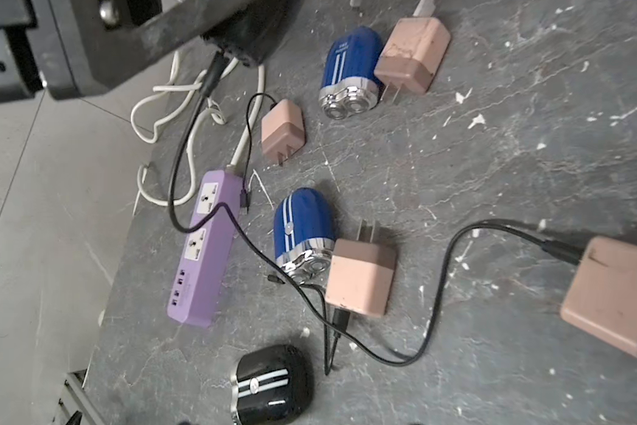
**Question:** Jaw opening for the plug at (x=364, y=261) in centimetres? Round it. Use a full sentence.
**Answer:** A gripper closing on the plug at (x=364, y=261) needs an opening of about 4 cm.

**Question:** how far away is the plug at (x=364, y=261) from the camera in this shot
Measure in centimetres. Round it. Use a full sentence.
**Answer:** The photo places the plug at (x=364, y=261) at a depth of 28 cm.

**Question:** Checking: how far is the plug at (x=364, y=261) from the purple power strip at (x=193, y=296) in centimetres? Round it. Use a full sentence.
**Answer:** The plug at (x=364, y=261) and the purple power strip at (x=193, y=296) sit about 22 cm from each other.

